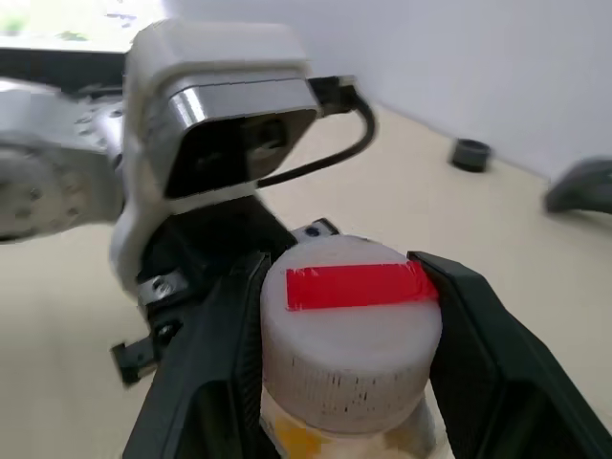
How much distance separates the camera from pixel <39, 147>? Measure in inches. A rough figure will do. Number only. 6
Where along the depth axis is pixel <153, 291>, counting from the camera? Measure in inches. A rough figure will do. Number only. 5
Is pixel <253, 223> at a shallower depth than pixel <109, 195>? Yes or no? yes
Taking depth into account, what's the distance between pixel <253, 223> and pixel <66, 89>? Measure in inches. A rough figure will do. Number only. 5
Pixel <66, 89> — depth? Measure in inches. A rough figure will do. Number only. 7
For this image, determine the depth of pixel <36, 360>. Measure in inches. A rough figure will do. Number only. 10
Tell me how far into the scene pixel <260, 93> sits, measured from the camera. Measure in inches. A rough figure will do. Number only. 4
